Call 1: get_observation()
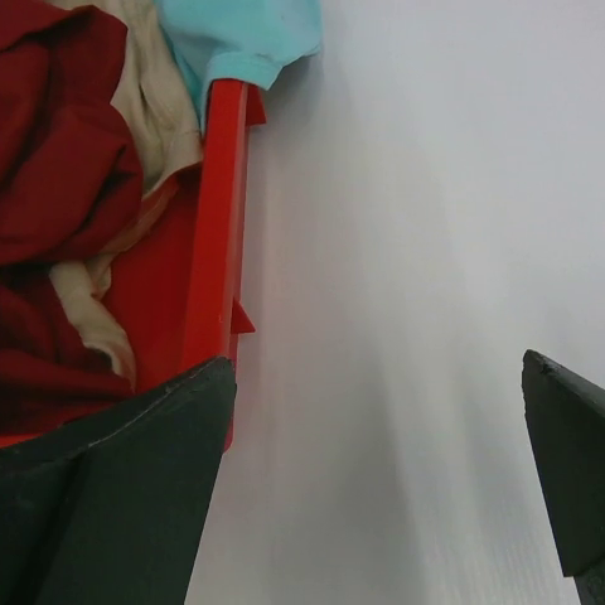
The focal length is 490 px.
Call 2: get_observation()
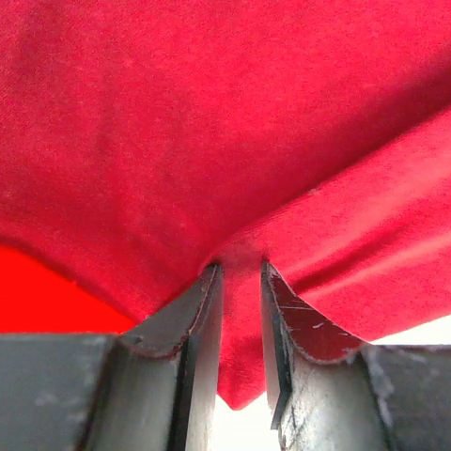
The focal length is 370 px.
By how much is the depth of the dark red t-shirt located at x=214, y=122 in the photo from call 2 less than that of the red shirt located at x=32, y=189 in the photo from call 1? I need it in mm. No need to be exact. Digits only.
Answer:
91
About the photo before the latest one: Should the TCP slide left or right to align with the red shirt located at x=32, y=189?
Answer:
left
